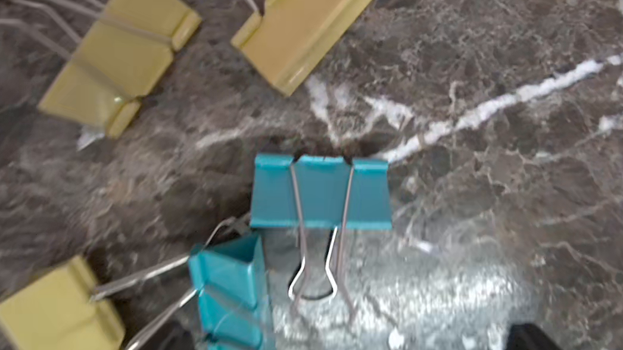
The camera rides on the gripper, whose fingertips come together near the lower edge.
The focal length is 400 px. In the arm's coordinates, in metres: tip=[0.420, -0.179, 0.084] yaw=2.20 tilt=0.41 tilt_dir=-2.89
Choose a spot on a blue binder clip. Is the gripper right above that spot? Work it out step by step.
Blue binder clip: at (308, 191)
Spot straight below the gripper: (322, 233)
Offset right in the image ≈ -0.006 m
Offset up in the image ≈ 0.021 m
Image right, in the arm's axes = (cos(yaw), sin(yaw)) = (cos(2.20), sin(2.20)) = (-0.589, 0.808)
Image up, in the arm's axes = (-sin(yaw), cos(yaw)) = (-0.808, -0.589)
Move = offset right × image right + offset up × image up = -0.006 × (-0.589, 0.808) + 0.021 × (-0.808, -0.589) = (-0.013, -0.017) m
Goal = tip + move = (0.420, -0.179) + (-0.013, -0.017) = (0.407, -0.196) m
Length of the move = √((-0.013)² + (-0.017)²) = 0.021 m
Lined up (within 0.02 m)? 0.021 ≥ 0.02, so no
